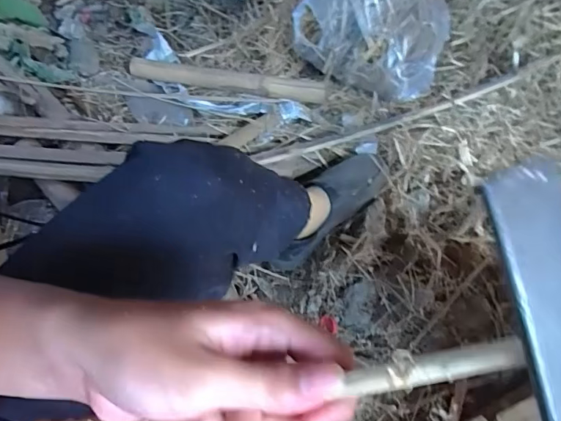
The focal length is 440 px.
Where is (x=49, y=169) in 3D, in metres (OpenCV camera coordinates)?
(-0.402, -0.070, 0.747)

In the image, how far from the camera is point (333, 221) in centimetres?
75.7

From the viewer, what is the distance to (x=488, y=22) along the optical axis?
1.021 meters

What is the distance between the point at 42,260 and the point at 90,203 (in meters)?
0.053

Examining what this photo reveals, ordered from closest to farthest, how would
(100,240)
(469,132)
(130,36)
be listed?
(100,240)
(469,132)
(130,36)

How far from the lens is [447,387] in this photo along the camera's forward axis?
62.5 cm

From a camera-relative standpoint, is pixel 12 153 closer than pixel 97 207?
No

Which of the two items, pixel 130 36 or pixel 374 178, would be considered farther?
pixel 130 36

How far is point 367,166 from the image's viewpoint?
0.794 meters

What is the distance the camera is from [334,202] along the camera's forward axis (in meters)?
0.745

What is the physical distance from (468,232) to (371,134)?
0.840 ft

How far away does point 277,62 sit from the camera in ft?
3.285

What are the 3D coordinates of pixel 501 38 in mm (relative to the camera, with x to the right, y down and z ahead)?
(480, -372, 1000)

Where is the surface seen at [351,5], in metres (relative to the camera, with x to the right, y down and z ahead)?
(0.134, -0.390, 0.867)

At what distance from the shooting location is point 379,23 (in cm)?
86.0

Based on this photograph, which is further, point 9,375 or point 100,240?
point 100,240

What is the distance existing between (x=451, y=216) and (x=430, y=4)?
0.428 m

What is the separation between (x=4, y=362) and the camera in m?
0.229

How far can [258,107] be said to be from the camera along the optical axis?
94.9 centimetres

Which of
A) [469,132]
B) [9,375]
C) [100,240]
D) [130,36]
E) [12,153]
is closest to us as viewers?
[9,375]

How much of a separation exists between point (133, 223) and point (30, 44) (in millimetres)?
866

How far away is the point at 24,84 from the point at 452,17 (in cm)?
92.4

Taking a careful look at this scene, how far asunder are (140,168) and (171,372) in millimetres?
178
